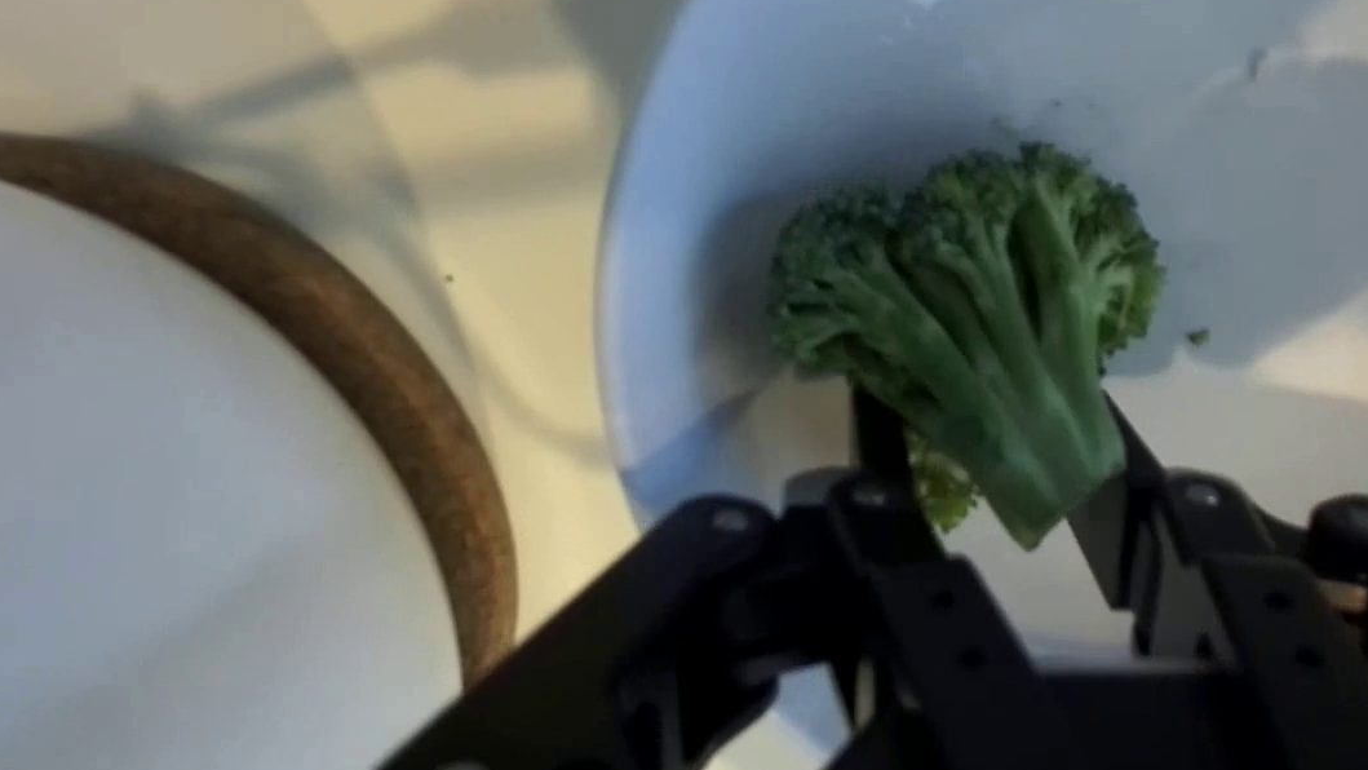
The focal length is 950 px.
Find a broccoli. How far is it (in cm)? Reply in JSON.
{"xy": [961, 293], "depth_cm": 14.6}
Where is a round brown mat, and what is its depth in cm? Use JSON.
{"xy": [386, 397], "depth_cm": 18.0}
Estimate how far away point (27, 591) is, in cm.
10.7
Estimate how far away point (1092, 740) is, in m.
0.085
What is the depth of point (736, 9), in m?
0.122
